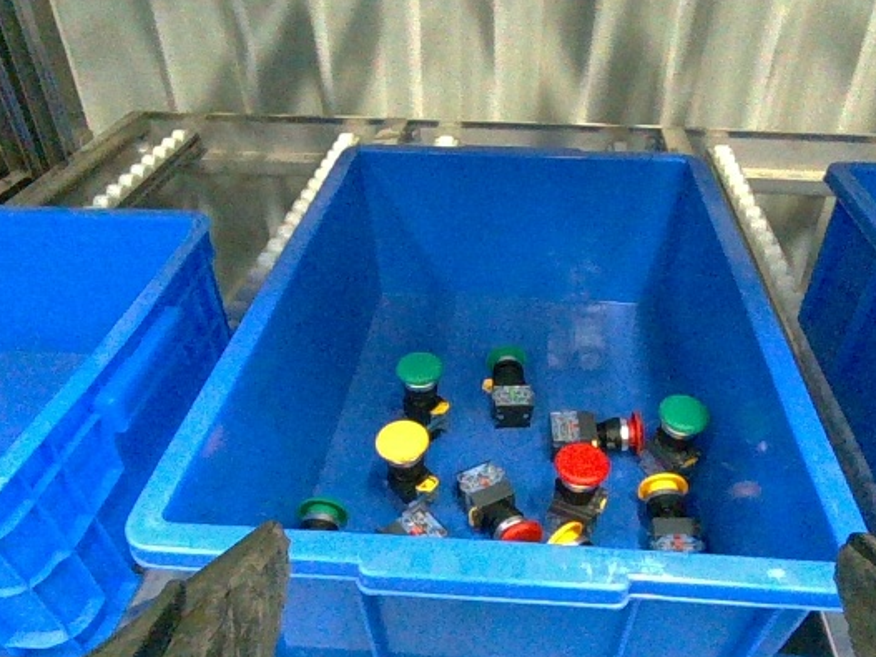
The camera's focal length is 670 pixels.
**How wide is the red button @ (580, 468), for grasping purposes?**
1.5 inches

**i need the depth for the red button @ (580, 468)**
19.2 inches

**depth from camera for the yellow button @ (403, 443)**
20.3 inches

